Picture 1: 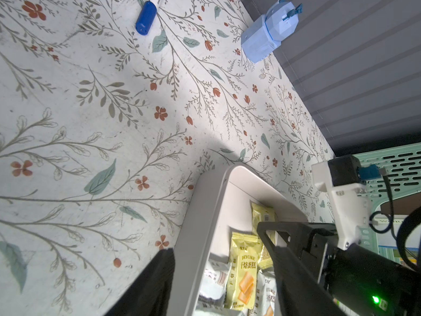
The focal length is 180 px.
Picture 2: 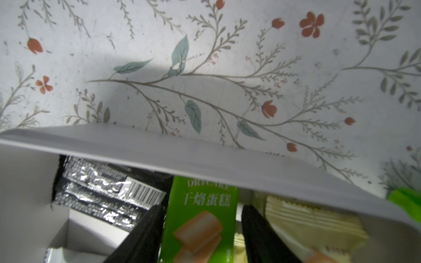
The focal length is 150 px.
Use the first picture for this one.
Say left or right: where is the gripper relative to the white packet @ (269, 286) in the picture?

Left.

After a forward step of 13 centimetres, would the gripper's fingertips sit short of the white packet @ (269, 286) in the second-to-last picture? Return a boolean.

False

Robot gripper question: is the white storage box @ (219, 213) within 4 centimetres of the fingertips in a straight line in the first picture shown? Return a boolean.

False

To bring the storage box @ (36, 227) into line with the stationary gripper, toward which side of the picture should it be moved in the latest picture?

Right.

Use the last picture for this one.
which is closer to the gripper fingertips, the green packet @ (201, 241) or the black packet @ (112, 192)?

The green packet.

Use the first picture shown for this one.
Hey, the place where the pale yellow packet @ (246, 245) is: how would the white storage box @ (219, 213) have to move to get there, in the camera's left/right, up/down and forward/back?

Right: 3.6 centimetres; down: 6.3 centimetres; forward: 7.3 centimetres.

